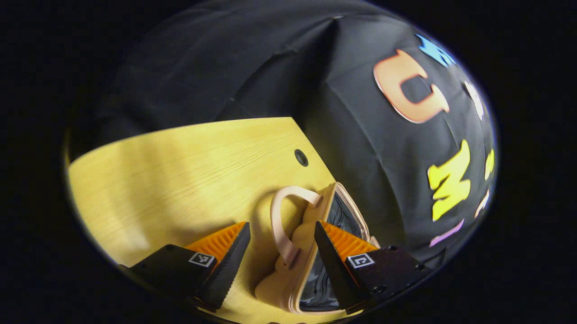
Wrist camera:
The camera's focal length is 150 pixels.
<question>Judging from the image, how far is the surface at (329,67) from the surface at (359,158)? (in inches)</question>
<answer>~13.6 inches</answer>
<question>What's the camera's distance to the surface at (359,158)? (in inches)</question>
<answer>Roughly 16.7 inches.</answer>
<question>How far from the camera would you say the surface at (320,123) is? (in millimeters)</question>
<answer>Roughly 436 millimeters from the viewpoint.</answer>
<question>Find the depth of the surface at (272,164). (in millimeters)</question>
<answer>It's 253 millimeters away.</answer>
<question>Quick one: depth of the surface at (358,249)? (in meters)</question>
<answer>Roughly 0.077 meters from the viewpoint.</answer>
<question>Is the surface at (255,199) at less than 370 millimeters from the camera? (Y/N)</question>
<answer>Y</answer>
